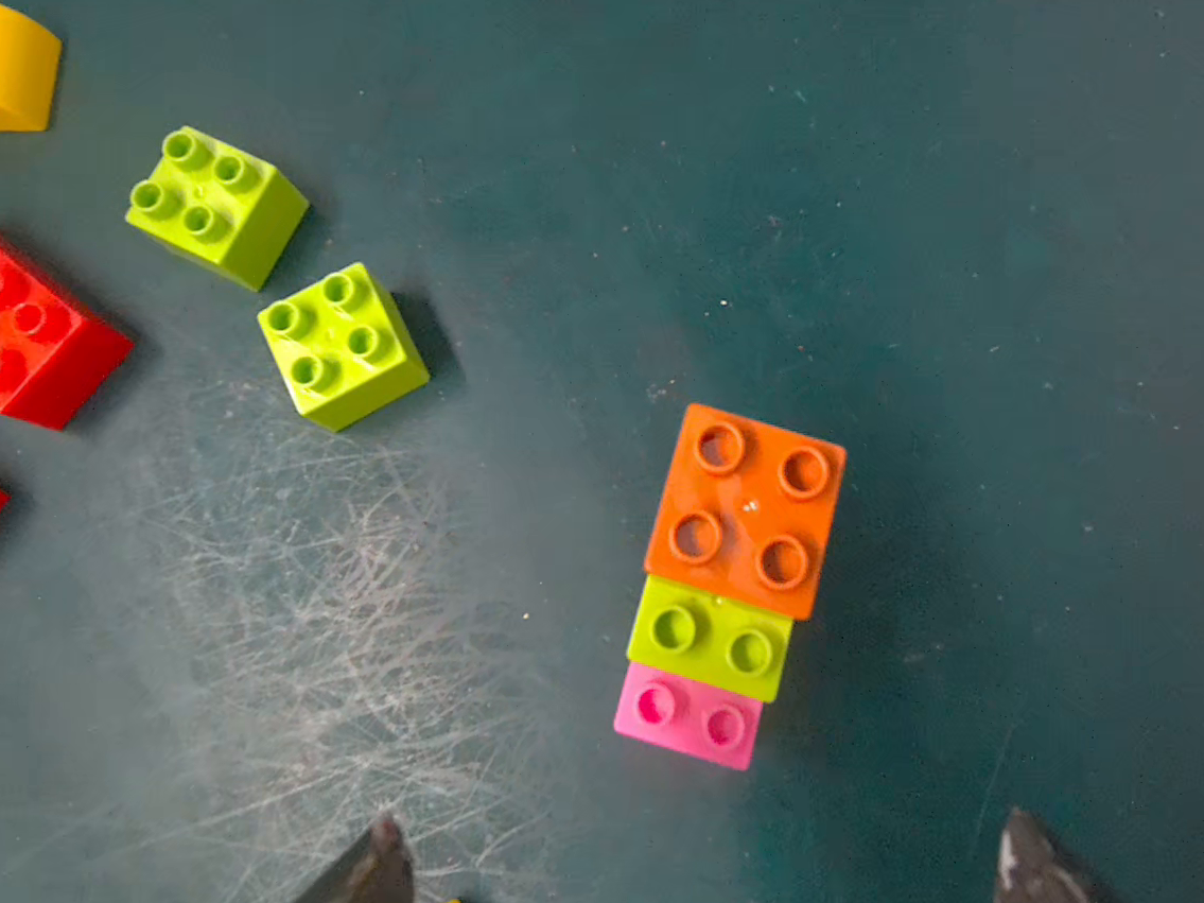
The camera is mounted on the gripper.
viewer distance to the orange square = 137 mm.
